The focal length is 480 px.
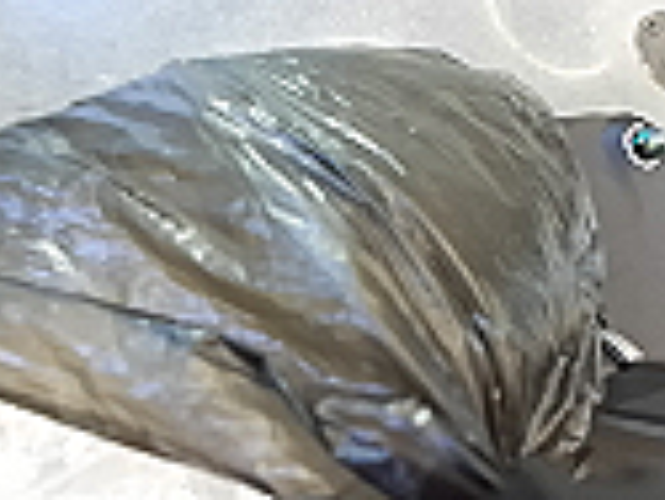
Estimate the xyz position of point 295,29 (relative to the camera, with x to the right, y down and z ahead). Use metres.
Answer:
(-0.059, -0.356, 0.784)

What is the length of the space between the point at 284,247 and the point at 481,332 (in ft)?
0.201

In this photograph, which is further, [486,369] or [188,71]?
[188,71]

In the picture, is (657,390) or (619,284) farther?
(619,284)

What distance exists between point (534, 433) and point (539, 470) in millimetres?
45

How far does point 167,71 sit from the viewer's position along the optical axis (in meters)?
0.184

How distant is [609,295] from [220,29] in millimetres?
668

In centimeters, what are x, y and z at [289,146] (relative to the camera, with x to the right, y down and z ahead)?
(-1.4, -3.5, 16.5)

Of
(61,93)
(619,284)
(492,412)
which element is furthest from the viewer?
(61,93)

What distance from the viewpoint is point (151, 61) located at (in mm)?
750

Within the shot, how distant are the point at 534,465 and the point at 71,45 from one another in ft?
2.588

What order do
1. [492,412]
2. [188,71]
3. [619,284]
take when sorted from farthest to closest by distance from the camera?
[619,284], [188,71], [492,412]

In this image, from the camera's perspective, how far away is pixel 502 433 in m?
0.130

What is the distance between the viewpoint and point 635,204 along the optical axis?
0.534 meters

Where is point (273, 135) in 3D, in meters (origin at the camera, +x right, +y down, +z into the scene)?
(-0.020, -0.040, 0.169)

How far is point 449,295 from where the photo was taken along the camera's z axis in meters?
0.136

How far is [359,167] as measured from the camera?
0.157m

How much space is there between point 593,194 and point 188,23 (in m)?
0.618

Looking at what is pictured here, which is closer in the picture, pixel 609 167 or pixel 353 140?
pixel 353 140

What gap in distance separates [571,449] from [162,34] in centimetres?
76.5

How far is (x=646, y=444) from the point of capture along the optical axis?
0.627 ft

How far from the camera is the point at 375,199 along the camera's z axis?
0.146m

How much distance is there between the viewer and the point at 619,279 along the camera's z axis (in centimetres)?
50.6
